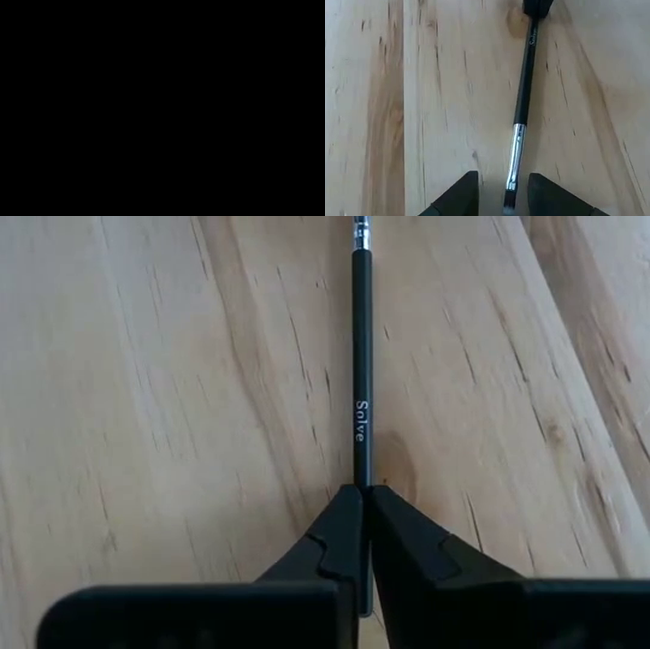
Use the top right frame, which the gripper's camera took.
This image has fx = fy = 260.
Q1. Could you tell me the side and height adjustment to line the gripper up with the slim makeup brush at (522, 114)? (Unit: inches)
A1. I'd say 0.3in right and 1.0in up.

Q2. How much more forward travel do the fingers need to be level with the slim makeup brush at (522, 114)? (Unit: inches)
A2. 0.8in from the fingertips.

